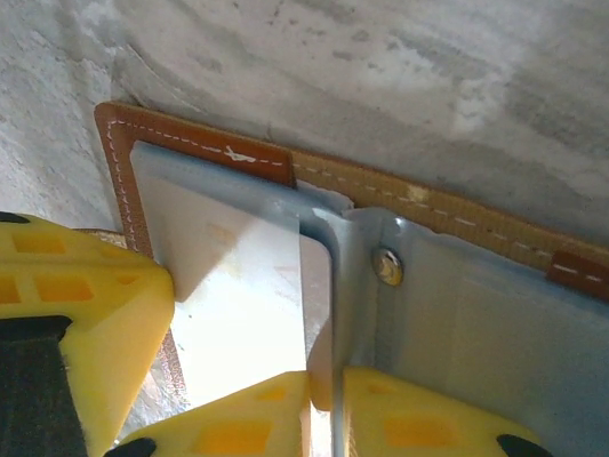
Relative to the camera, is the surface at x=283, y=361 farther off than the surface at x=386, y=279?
Yes
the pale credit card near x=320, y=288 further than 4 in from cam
No
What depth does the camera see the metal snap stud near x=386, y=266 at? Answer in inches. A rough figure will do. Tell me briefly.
Maybe 3 in.
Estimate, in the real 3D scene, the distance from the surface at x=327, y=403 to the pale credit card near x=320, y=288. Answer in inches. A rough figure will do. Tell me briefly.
Around 1 in, point to point.
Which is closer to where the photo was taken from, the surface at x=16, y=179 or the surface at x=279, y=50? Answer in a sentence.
It looks like the surface at x=279, y=50 is nearer.
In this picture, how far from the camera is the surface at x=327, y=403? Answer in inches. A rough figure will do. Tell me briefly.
About 4 in.
